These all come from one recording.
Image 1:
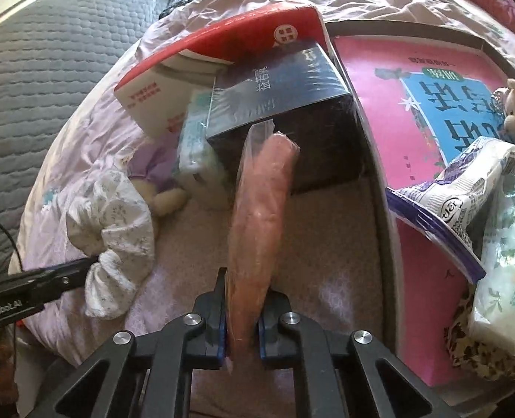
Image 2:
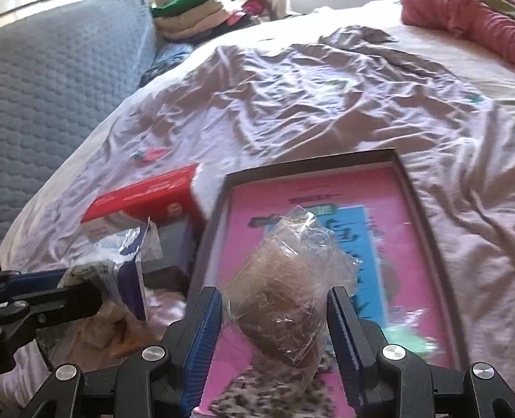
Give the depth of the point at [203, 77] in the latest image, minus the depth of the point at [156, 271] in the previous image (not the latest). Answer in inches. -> 24.0
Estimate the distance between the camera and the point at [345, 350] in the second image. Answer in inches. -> 3.3
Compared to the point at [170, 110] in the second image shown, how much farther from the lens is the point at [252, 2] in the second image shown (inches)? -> 52.1
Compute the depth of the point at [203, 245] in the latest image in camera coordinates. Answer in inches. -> 12.4
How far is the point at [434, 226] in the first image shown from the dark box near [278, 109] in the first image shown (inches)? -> 3.2
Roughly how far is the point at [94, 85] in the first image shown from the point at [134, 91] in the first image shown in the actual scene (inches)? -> 26.4
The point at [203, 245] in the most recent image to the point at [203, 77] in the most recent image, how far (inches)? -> 23.2
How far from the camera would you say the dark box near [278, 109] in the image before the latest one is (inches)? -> 3.8
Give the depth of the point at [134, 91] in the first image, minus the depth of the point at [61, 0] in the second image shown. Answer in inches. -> -36.7
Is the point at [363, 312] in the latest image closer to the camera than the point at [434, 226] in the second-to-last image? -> no
